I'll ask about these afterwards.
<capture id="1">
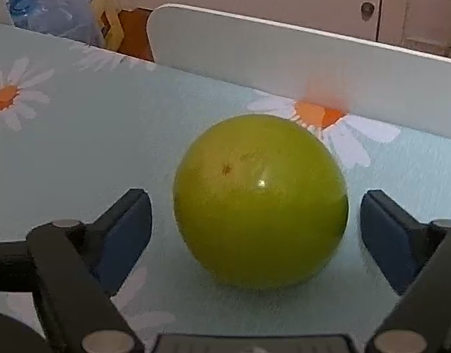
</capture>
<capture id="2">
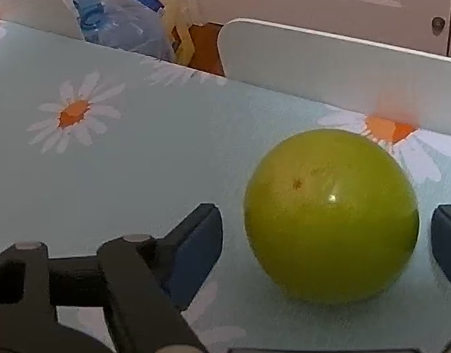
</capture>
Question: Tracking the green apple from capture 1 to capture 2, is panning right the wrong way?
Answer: No

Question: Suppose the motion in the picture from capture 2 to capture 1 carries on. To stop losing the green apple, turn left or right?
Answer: Left

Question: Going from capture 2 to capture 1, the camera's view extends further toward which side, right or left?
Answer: Right

